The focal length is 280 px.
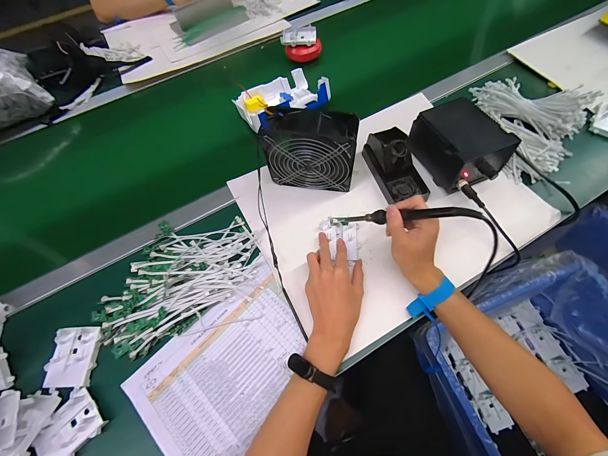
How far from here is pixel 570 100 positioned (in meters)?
0.487

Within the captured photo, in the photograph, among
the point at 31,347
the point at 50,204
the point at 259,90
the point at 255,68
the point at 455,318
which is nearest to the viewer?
the point at 455,318

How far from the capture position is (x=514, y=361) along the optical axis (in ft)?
1.143

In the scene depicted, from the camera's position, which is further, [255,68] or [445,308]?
[255,68]

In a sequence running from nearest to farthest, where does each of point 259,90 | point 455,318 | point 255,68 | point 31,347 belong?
point 455,318
point 31,347
point 259,90
point 255,68

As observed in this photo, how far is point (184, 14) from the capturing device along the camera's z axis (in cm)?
75.8

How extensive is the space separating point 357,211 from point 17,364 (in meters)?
0.577

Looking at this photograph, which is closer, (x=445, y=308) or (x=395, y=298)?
(x=445, y=308)

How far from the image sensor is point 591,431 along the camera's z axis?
0.302 meters

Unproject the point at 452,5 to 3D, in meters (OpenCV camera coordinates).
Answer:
(0.659, -0.988, 1.198)

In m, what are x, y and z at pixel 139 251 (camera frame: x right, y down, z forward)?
(-0.282, 0.040, 0.487)

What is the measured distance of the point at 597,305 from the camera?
562 millimetres

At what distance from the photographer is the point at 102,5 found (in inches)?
32.33

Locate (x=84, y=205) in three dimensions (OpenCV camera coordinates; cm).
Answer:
(-68.1, -7.0, 88.5)

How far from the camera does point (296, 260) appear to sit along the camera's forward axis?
0.471 metres

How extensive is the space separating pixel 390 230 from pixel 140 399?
1.388ft

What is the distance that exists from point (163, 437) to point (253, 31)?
0.901 m

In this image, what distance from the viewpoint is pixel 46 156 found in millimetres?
768

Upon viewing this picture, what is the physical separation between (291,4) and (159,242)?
787 mm

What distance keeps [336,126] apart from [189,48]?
22.54 inches

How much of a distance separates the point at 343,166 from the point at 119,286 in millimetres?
415

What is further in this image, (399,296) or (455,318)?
(399,296)

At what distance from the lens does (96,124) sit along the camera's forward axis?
0.807 metres
